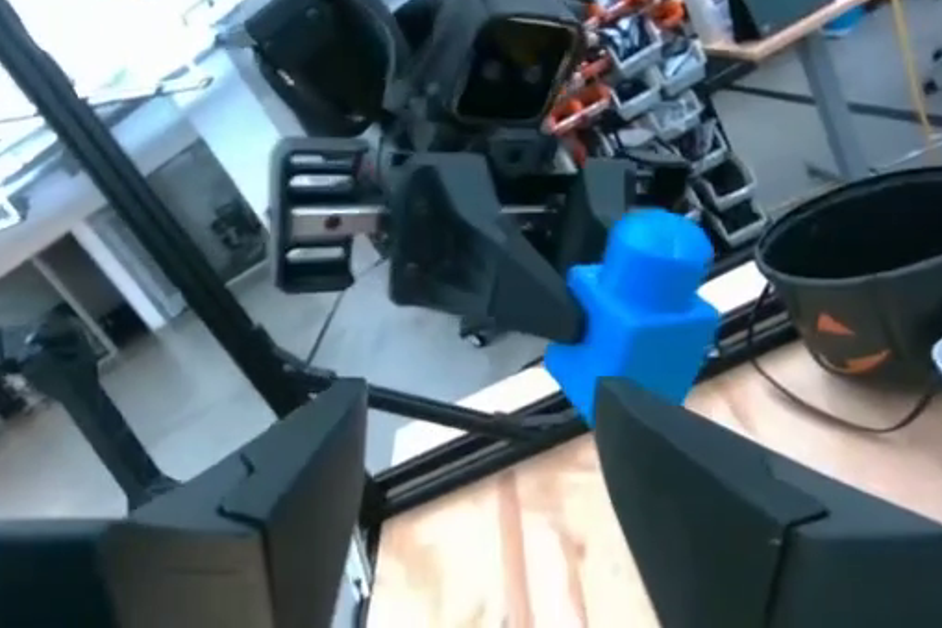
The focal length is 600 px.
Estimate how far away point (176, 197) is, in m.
5.129
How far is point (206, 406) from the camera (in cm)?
412.0
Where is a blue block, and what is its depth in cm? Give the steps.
Position in the image: (650, 319)
Edges: (581, 304), (710, 342)
Span in the image = √((710 − 581)² + (342 − 304)²) = 134 px
Real span ≈ 3.7 cm
Distance from the camera = focal length × real span ÷ span in the image = 600 × 3.7 ÷ 134 = 16.6 cm
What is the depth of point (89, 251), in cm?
497.4
